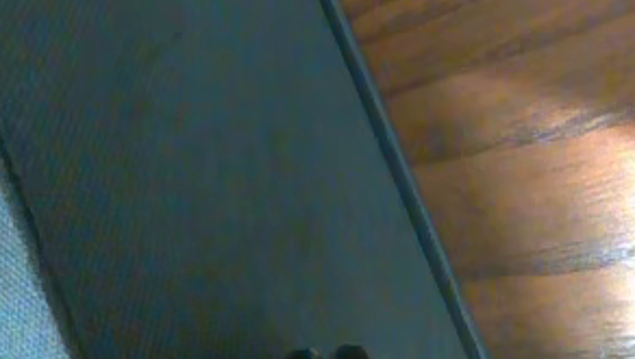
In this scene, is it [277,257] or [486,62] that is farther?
[486,62]

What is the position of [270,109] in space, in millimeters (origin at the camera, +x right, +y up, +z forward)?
(-8, 12, 116)

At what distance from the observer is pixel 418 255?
0.14 meters

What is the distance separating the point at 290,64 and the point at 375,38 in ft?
0.08

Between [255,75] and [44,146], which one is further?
[255,75]

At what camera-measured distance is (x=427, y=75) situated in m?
0.14

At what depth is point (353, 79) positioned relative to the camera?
0.14m

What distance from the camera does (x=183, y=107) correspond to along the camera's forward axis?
10.2cm

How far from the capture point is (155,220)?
9.3 centimetres

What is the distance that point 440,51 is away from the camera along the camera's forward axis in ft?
0.44

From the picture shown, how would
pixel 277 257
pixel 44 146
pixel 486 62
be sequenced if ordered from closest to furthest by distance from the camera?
pixel 44 146
pixel 277 257
pixel 486 62

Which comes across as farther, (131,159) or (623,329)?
(623,329)

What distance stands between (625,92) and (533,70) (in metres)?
0.02

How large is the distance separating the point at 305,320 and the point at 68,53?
5.1 cm

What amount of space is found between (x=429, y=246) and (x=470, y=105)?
0.03 metres

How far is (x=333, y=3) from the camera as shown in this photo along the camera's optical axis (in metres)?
0.14

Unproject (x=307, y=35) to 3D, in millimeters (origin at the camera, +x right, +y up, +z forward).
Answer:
(-2, 27, 131)

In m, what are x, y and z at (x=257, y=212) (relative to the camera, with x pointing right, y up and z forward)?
(-0.009, -0.005, 0.107)

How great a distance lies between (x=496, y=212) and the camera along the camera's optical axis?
135 mm

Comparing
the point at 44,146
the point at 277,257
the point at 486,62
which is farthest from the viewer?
the point at 486,62

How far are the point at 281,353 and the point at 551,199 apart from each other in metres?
0.06

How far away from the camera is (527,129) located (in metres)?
0.13
